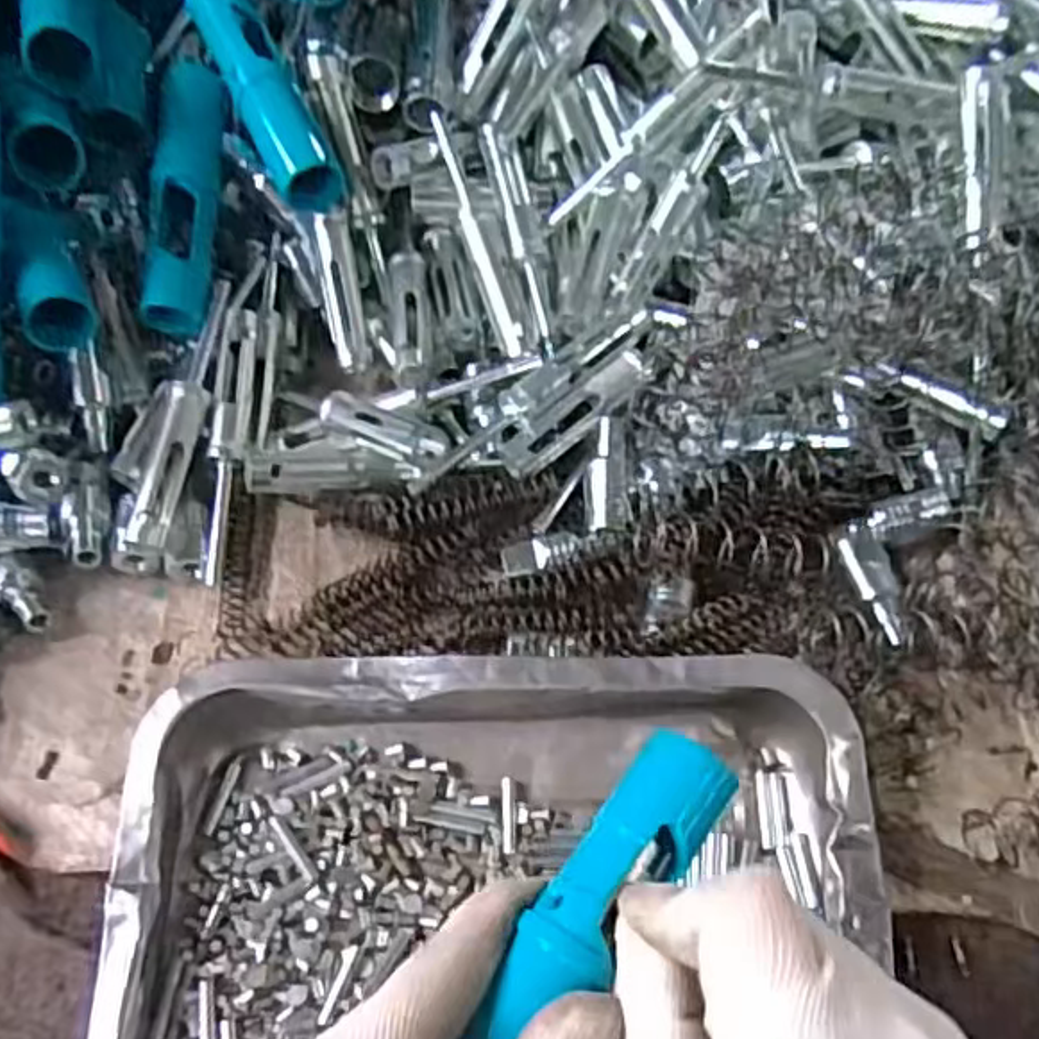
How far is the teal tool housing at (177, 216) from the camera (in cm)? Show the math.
Edges: (194, 59), (173, 337)
Actual size: about 12.9 cm
Size in pixels = sqrt((194 - 173)^2 + (337 - 59)^2) = 279 px
Focal length: about 1010 px
Distance = focal length * actual size / size in pixels = 1010 * 12.9 / 279 = 46.7 cm
